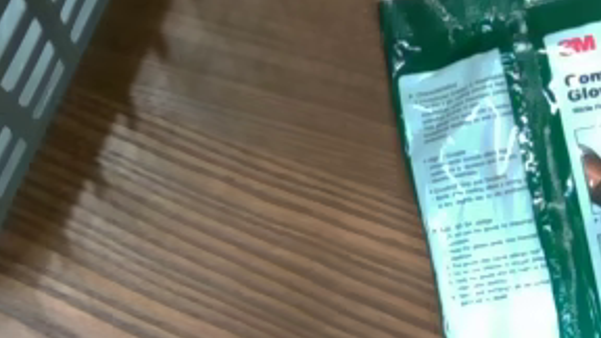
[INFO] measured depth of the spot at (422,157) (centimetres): 32.8
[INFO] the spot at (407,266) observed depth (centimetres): 32.2
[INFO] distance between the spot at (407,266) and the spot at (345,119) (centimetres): 7.7
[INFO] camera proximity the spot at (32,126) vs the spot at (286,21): spot at (32,126)
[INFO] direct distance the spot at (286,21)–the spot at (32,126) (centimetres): 13.1
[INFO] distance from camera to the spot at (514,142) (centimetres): 31.8
